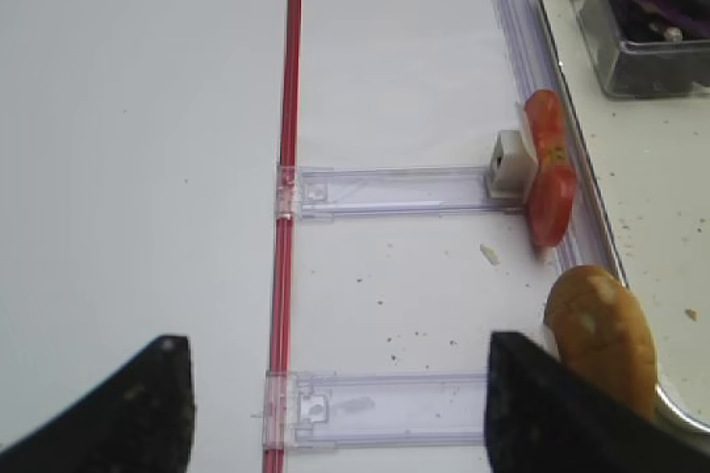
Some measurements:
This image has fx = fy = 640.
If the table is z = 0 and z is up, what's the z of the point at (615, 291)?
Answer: 8.9 centimetres
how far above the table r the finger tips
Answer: 21.3 centimetres
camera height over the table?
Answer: 32.9 centimetres
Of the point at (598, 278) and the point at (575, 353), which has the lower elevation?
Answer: the point at (575, 353)
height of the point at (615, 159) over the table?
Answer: 0.0 centimetres
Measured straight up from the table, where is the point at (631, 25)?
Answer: 3.1 centimetres
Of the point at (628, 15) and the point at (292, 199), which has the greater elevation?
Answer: the point at (628, 15)
